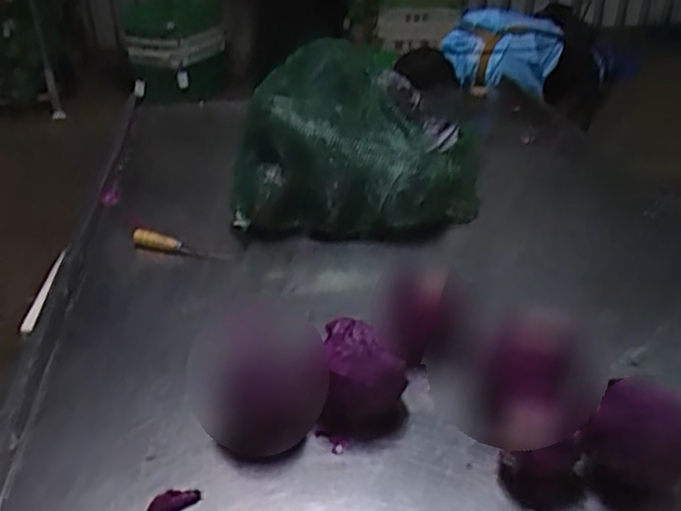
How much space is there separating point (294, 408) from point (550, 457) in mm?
329

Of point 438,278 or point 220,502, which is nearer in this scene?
point 220,502

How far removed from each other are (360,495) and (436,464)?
0.10 meters

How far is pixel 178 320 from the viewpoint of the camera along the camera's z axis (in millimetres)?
1103

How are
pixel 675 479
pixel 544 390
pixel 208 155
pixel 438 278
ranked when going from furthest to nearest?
pixel 208 155
pixel 438 278
pixel 544 390
pixel 675 479

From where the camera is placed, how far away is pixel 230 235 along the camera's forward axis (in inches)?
48.88

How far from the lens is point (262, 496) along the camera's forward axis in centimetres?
77.3

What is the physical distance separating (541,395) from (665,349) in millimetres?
284

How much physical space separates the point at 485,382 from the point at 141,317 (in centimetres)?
53.8

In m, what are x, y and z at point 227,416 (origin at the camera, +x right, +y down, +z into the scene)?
(-0.153, 0.217, 0.949)

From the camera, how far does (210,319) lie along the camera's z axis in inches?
43.20

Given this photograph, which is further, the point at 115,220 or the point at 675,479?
the point at 115,220

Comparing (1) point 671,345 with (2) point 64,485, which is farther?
(1) point 671,345

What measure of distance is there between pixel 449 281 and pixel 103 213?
0.66 meters

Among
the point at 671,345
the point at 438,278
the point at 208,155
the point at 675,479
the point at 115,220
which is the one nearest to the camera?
the point at 675,479

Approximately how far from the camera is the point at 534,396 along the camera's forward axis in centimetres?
79.1

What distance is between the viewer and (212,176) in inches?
63.14

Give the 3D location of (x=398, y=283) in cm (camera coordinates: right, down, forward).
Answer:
(9.4, 4.6, 115.6)

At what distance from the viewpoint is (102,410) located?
2.875ft

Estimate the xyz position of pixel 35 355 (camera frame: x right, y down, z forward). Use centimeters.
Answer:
(-39.6, 13.0, 91.5)

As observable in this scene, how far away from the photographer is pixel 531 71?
1.88 meters

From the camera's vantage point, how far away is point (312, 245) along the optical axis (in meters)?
1.24

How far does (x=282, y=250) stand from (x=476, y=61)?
0.79 m
